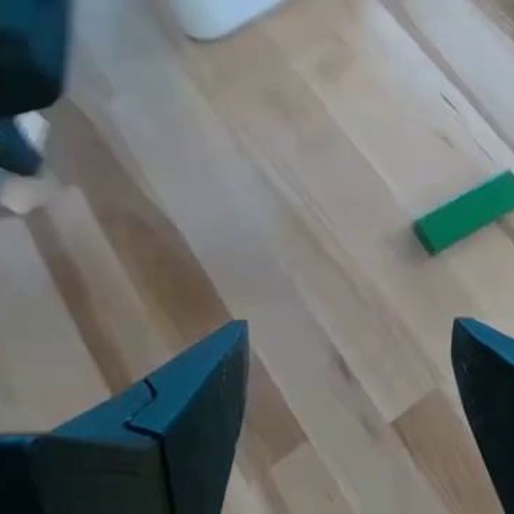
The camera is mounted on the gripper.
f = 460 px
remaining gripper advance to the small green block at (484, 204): 7.8 in
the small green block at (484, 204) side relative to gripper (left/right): right
